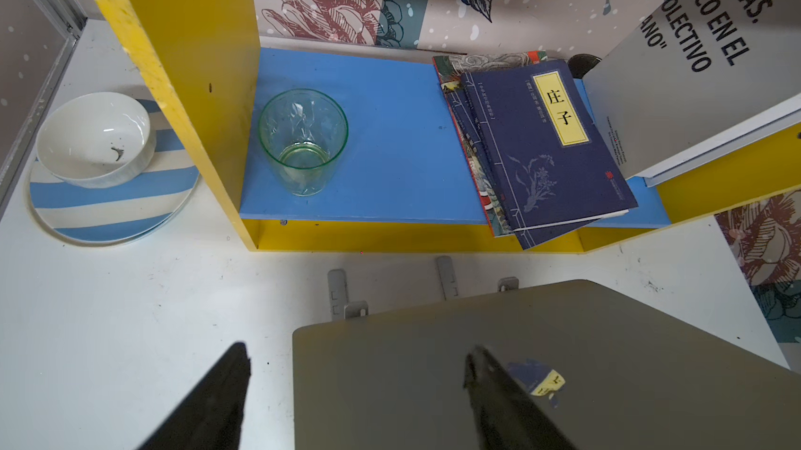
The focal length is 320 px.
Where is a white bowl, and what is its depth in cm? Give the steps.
Position in the image: (97, 135)
Edges: (80, 96), (110, 186)
Span in the image = √((110 − 80)² + (186 − 96)²) = 95 px
True span ≈ 12.1 cm
Distance from the camera = focal length × true span / span in the image = 320 × 12.1 / 95 = 40.8 cm
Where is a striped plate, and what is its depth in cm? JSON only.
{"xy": [93, 216], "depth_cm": 40.4}
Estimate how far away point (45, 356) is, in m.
0.353
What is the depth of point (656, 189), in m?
0.393
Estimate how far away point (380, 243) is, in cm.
45.7
